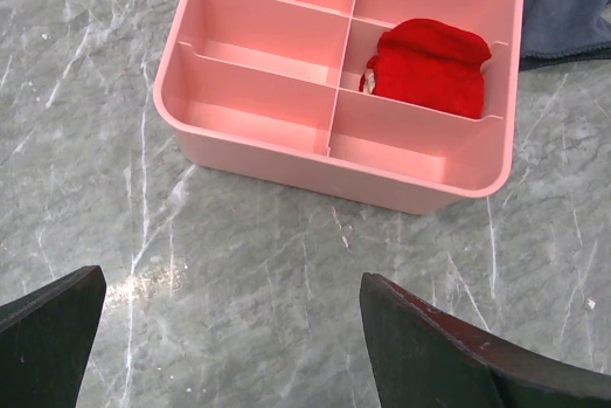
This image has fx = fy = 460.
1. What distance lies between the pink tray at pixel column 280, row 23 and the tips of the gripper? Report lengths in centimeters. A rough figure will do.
27 centimetres
